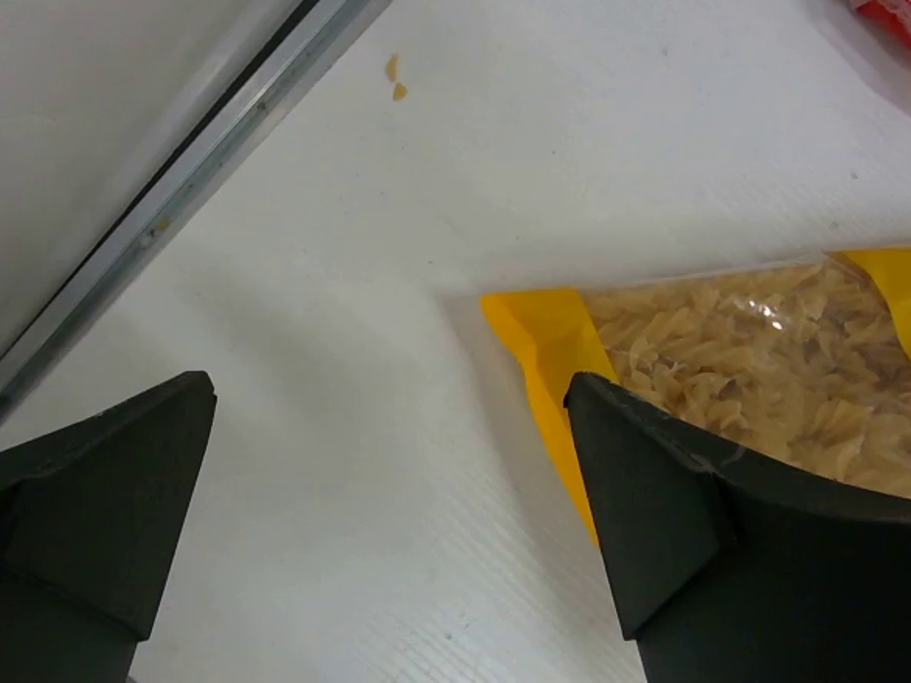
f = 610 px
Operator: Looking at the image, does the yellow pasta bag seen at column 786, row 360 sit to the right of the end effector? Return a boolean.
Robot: true
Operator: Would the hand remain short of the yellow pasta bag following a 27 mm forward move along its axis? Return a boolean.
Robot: true
